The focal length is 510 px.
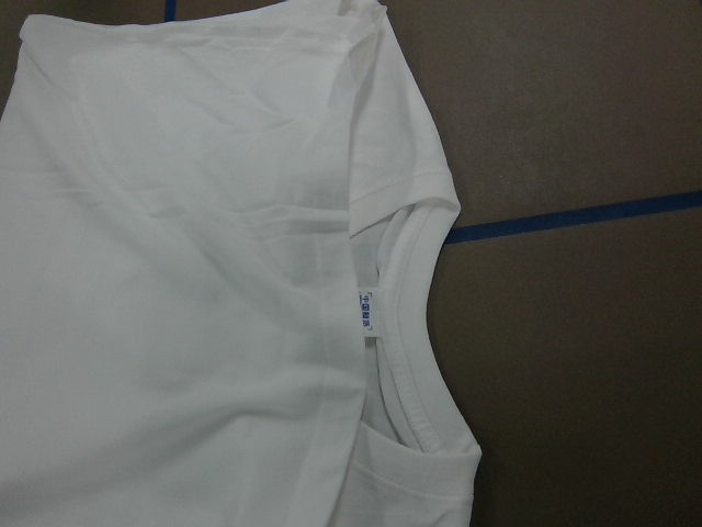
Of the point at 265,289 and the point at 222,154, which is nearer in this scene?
the point at 265,289

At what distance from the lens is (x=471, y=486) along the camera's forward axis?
0.261m

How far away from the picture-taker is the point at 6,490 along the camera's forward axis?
29.5 centimetres

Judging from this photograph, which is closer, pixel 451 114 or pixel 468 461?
pixel 468 461

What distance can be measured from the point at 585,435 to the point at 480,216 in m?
0.136

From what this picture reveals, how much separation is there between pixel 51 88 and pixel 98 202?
0.452 feet

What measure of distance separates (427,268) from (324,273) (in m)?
0.064

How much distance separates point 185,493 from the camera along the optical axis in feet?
0.931

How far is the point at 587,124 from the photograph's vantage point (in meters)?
0.326

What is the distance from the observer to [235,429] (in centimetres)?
28.9

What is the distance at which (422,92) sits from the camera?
1.173 feet

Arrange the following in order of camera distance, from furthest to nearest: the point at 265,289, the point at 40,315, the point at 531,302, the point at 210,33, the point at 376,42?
the point at 210,33
the point at 376,42
the point at 40,315
the point at 265,289
the point at 531,302

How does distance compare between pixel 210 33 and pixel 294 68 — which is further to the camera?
pixel 210 33

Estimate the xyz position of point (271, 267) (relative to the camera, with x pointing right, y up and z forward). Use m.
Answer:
(-0.052, -0.004, 0.325)

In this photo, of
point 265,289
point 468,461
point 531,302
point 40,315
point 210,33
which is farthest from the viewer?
point 210,33

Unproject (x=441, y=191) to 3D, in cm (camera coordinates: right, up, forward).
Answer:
(5.6, 4.4, 31.8)

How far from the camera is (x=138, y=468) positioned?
0.292m

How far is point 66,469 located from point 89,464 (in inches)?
0.55

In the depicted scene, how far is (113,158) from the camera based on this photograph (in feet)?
1.271

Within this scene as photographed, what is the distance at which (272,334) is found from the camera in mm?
307

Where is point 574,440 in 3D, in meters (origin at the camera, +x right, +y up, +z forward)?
(0.115, -0.093, 0.263)

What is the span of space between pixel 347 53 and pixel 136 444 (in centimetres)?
30.3

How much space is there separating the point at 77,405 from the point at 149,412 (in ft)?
0.161
